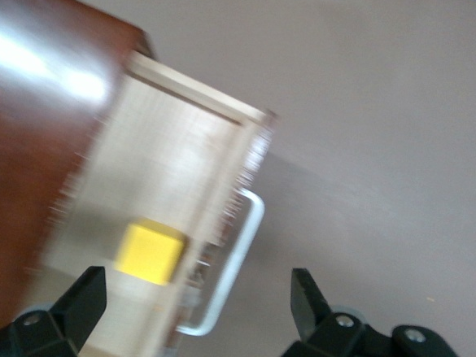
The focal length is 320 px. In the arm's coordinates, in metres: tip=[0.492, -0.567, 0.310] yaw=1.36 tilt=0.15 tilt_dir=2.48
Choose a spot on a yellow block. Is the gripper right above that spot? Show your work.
Yellow block: pixel (151, 249)
Where the gripper would land: (198, 233)
Gap right in the image ≈ -0.045 m
Gap up in the image ≈ -0.013 m
Image right, in the arm's axes = (cos(yaw), sin(yaw)) = (cos(1.36), sin(1.36)) = (0.209, 0.978)
Image up, in the arm's axes = (-sin(yaw), cos(yaw)) = (-0.978, 0.209)
Move = gap right · image right + gap up · image up = -0.045 · (0.209, 0.978) + (-0.013) · (-0.978, 0.209) = (0.003, -0.047) m
Target = tip + move = (0.492, -0.567) + (0.003, -0.047) = (0.495, -0.614) m
Distance to move = √(0.003² + (-0.047)²) = 0.047 m
Lined up (within 0.02 m)? 0.047 ≥ 0.02, so no
